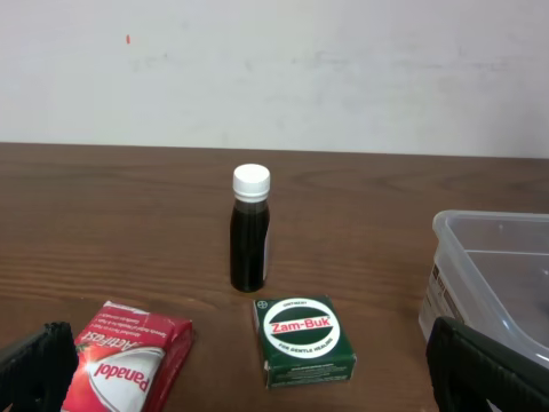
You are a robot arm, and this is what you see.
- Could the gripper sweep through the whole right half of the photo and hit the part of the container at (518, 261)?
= yes
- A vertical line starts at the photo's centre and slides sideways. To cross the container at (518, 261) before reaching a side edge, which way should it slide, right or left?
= right
